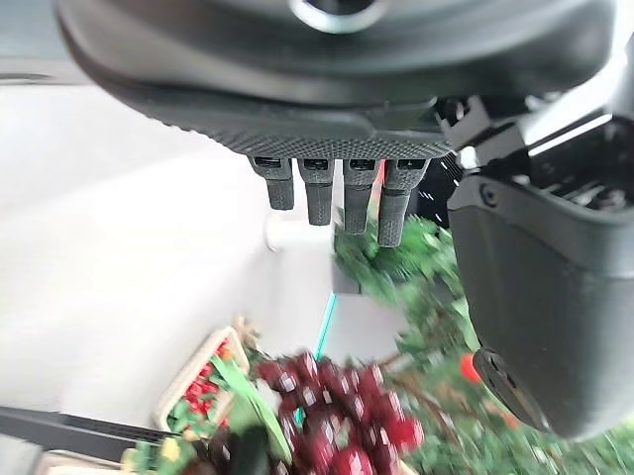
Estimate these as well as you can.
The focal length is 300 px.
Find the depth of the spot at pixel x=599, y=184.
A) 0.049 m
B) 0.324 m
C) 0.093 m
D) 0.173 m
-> A)
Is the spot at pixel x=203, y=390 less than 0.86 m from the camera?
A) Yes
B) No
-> B)
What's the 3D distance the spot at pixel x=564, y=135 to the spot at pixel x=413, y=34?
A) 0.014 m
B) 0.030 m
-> B)
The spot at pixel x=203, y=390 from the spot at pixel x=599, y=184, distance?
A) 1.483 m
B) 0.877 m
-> A)
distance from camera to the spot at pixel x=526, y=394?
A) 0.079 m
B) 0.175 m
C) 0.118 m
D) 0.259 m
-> A)
